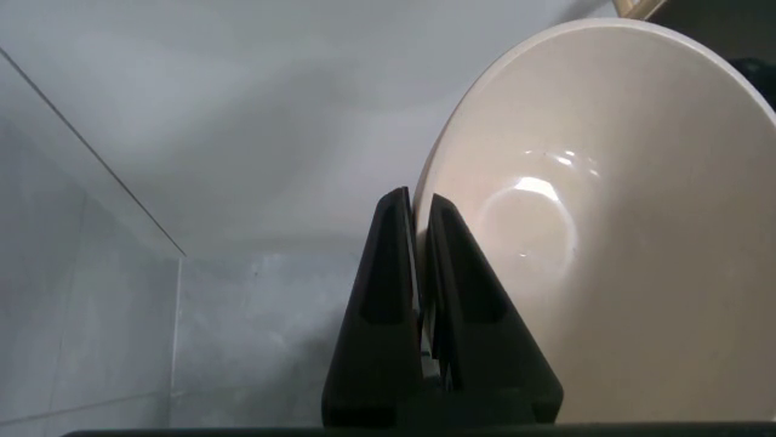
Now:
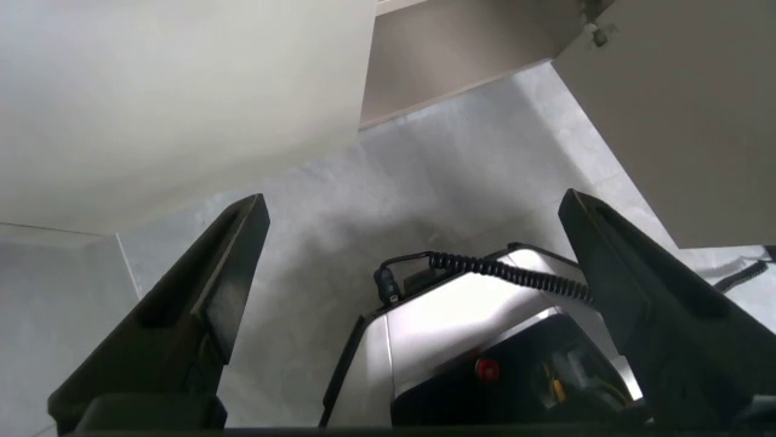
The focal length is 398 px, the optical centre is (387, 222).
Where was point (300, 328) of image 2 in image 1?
[303, 396]
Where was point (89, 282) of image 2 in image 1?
[156, 291]
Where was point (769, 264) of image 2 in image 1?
out of view
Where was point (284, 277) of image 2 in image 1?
[306, 344]
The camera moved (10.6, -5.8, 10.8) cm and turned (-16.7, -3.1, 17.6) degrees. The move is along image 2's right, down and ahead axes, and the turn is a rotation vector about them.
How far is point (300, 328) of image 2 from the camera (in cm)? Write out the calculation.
Match in image 1: (303, 396)
Lens distortion: small
Corrected for the turn = (303, 396) rotated by (16.7, 3.1, -17.6) degrees = (366, 283)
Parallax in x = 366 - 300 = 66 px
Pixels from centre = 366 - 387 = -21 px
Depth = (focal length · move right - pixels from centre · move ahead) / parallax = (398 · 10.6 - (-21) · 10.8) / 66 = (4218.8 - (-226.8)) / 66 = 4445.6 / 66 = 67.4 cm
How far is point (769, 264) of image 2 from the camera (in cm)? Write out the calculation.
Match in image 1: out of view, so can't triangulate
Depth ≈ 81.0 cm
